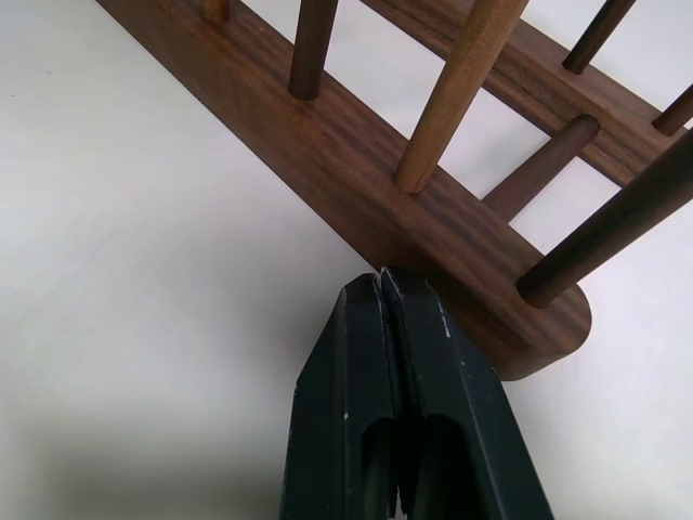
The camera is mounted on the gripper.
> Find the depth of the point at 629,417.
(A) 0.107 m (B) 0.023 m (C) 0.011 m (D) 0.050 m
A
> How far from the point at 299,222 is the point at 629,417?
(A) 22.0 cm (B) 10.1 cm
B
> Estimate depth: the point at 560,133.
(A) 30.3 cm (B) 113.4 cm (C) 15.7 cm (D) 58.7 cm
C
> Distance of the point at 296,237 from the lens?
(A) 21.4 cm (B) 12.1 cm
B
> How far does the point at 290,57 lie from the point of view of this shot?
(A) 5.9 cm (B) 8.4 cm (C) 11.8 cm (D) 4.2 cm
C
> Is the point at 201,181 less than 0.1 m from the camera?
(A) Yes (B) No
B
